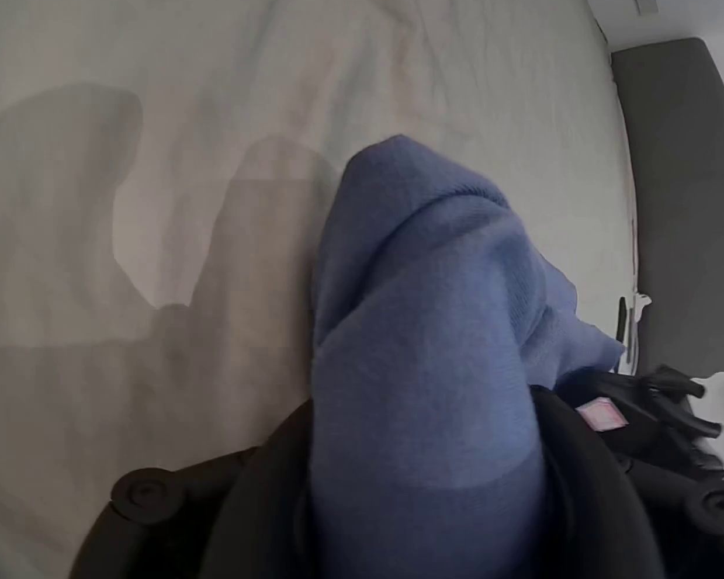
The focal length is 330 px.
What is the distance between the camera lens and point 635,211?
86.2 cm

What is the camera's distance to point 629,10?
2.300ft

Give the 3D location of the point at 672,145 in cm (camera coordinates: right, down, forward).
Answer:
(112.2, -50.1, 75.5)

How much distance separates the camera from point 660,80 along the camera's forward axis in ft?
2.521

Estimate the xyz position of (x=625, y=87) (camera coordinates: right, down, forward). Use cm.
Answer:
(108.0, -83.4, 89.3)

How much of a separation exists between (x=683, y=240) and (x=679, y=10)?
41.46 inches

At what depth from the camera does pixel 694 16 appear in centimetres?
52.7

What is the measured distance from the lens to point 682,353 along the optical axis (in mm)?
707

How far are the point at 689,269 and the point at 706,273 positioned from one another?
2.55 inches

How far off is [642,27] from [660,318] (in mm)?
1291

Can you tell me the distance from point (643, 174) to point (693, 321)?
1.896 ft

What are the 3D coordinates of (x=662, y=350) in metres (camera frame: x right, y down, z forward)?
(0.942, 0.248, 0.761)

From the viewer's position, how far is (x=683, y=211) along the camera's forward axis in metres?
0.732

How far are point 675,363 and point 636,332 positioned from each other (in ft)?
0.590

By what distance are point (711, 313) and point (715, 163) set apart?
21.70 inches

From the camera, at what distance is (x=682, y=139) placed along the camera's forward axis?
0.720m

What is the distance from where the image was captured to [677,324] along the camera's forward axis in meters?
0.731

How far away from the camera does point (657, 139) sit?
80.1 cm
